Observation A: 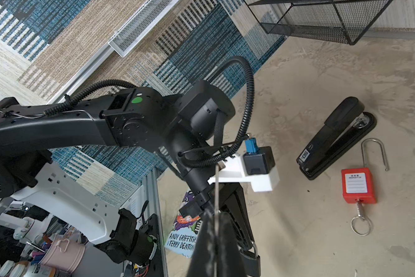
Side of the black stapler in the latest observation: right.
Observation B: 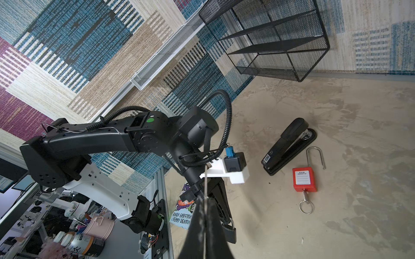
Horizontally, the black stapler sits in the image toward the right.
